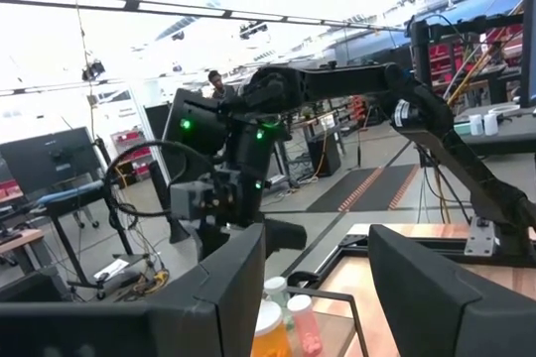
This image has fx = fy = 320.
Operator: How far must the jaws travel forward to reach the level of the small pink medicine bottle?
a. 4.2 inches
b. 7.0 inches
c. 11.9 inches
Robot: b
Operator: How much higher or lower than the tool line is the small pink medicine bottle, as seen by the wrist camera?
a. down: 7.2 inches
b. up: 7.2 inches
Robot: a
